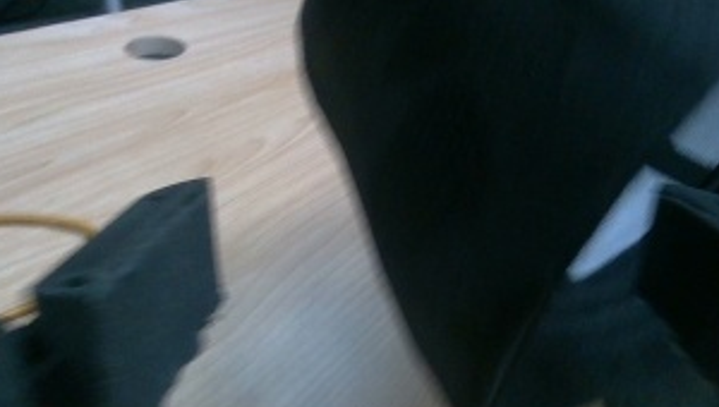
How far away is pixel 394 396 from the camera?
233 millimetres

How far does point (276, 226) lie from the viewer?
30.9cm

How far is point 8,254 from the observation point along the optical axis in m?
0.270

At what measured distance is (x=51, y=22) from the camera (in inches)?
71.87

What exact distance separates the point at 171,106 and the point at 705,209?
37.7cm

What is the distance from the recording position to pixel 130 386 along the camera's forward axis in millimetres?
69

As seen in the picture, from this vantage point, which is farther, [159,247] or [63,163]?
[63,163]

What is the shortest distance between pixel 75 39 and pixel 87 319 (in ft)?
1.561

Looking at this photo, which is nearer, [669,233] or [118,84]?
[669,233]

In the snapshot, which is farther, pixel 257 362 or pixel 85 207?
pixel 85 207

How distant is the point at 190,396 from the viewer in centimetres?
22.4

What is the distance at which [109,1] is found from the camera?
5.547ft

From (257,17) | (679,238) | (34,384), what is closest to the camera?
(34,384)

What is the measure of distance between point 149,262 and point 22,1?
2.287 metres

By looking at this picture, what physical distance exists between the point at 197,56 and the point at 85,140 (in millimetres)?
147

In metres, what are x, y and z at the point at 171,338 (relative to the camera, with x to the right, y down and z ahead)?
(-0.028, 0.020, 0.079)

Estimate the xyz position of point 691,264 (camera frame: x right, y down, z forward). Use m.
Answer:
(0.054, 0.010, 0.083)

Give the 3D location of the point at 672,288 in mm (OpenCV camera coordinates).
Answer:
(55, 15, 88)

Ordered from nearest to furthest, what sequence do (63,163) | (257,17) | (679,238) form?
(679,238) < (63,163) < (257,17)

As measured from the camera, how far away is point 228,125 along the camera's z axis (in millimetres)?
384

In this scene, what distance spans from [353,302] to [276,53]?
0.294 meters

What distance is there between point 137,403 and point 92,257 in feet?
0.066

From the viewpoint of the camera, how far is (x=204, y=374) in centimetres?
23.2
